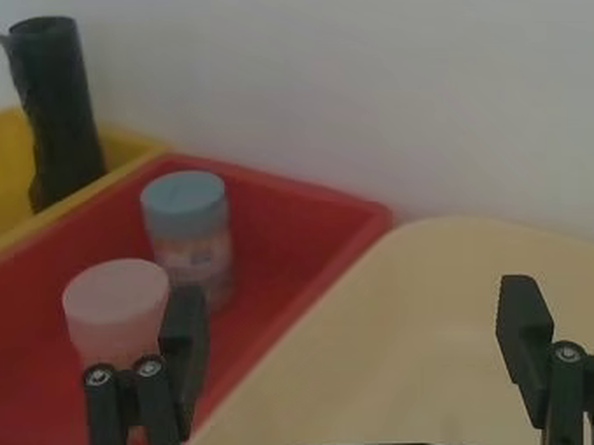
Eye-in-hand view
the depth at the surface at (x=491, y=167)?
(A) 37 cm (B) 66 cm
A
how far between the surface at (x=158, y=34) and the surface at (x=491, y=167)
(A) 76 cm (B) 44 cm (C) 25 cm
C
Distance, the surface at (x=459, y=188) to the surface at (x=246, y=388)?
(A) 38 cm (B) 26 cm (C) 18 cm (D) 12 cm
C
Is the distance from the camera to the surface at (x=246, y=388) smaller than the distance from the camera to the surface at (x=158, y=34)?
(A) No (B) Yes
B
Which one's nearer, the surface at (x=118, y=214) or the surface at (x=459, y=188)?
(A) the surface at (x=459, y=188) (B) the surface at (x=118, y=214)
A
